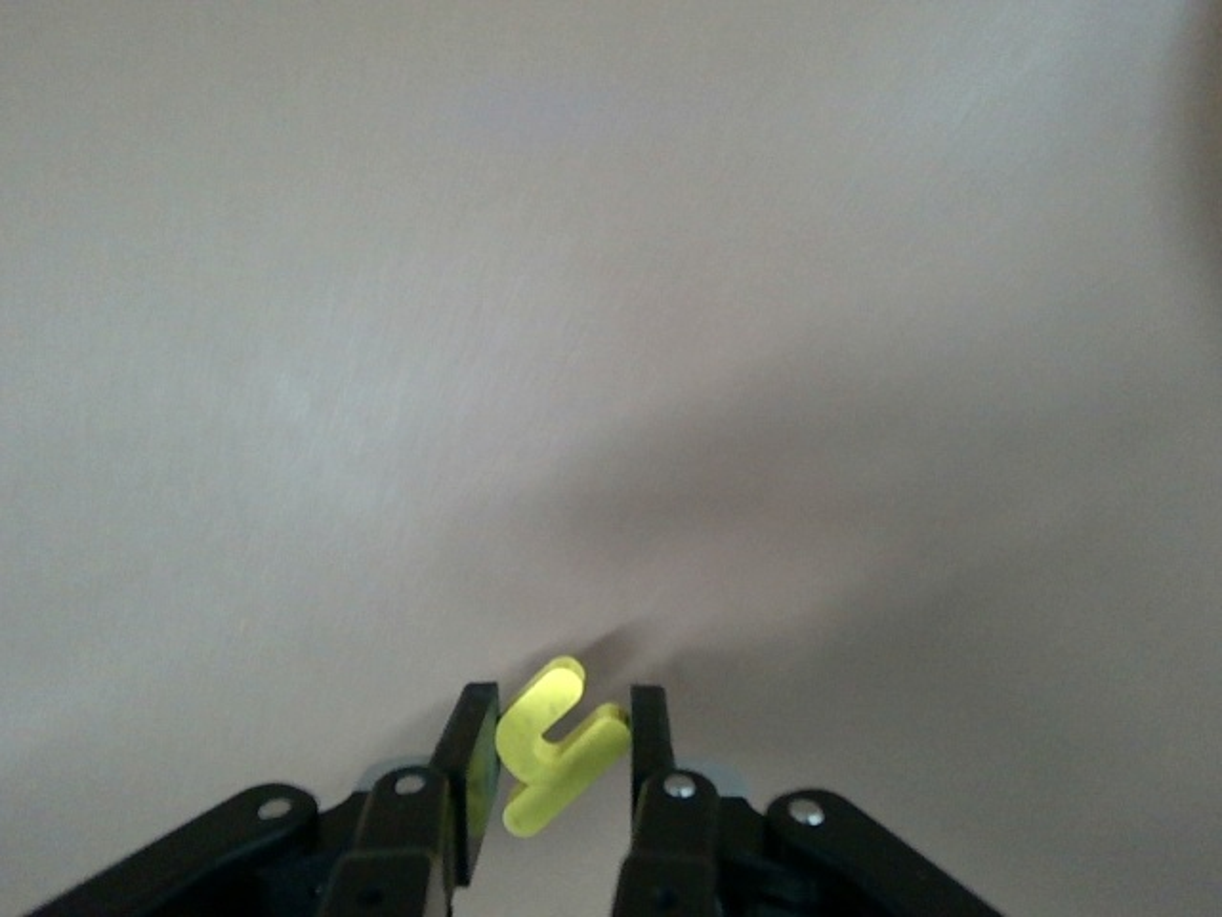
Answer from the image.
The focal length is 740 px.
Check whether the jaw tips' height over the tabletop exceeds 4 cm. nope
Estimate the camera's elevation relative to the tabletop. roughly 18.7 cm
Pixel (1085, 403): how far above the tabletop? roughly 0.0 cm
